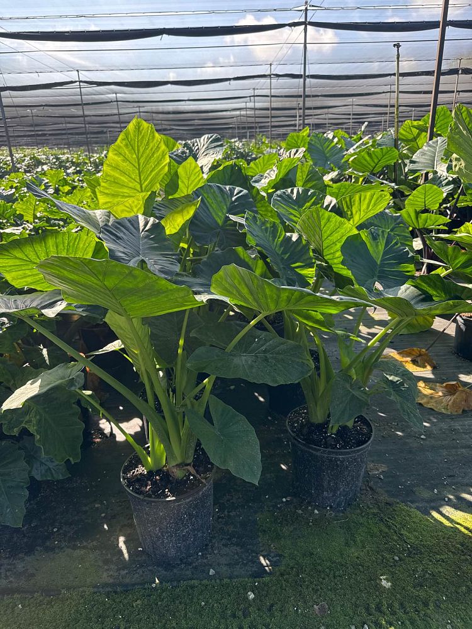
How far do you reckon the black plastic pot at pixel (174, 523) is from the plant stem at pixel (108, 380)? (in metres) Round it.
I get 0.54 m.
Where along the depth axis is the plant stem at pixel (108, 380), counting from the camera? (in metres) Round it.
Its depth is about 1.87 m.
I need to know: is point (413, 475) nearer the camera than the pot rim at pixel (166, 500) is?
no
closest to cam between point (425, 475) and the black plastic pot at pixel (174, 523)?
Should be the black plastic pot at pixel (174, 523).
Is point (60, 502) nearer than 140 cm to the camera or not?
no
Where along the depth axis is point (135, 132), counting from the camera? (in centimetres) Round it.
Point (135, 132) sits about 187 cm away.
